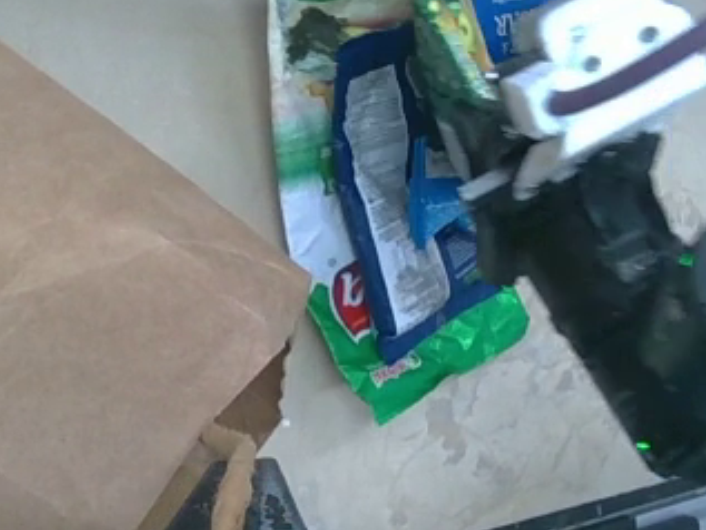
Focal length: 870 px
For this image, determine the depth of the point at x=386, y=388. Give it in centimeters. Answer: 53.5 cm
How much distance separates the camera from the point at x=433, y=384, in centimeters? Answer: 56.2 cm
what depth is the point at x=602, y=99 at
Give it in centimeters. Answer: 28.0 cm
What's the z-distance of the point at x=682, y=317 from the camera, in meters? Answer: 0.268 m
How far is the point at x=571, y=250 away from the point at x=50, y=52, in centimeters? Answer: 29.5 cm
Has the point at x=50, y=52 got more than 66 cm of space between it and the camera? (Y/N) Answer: N
